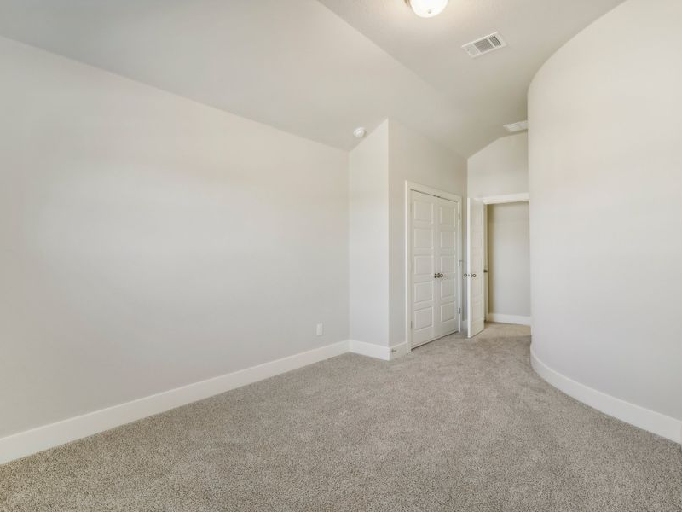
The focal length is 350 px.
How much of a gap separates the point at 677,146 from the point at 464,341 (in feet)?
10.2

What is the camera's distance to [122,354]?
2423mm

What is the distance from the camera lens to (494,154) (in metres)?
5.50

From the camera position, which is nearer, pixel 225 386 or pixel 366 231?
pixel 225 386

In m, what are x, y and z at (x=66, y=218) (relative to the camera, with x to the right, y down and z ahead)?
(-1.75, -0.24, 2.17)

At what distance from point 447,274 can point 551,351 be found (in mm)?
1940

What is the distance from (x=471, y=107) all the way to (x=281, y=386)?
3.70 m

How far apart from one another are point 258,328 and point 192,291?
2.49 feet

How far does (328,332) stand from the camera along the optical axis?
401 cm

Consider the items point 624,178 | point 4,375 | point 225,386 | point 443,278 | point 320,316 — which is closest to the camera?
point 4,375

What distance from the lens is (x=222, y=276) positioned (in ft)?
9.90

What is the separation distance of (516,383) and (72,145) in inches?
153

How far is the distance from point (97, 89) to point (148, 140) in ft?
1.38

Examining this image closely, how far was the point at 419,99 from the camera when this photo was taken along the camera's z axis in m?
3.80

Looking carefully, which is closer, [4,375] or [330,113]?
[4,375]

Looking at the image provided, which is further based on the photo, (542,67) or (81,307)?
(542,67)

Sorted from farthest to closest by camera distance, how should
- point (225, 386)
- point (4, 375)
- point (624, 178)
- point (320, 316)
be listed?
point (320, 316), point (225, 386), point (624, 178), point (4, 375)

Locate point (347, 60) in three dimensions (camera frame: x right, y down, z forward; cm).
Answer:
(5, -165, 298)

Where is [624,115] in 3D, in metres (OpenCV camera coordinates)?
(1.92, -0.95, 2.48)

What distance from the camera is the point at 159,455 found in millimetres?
2021

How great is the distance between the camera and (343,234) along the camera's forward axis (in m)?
4.22

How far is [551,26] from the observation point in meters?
2.73

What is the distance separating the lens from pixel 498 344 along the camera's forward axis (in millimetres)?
4537
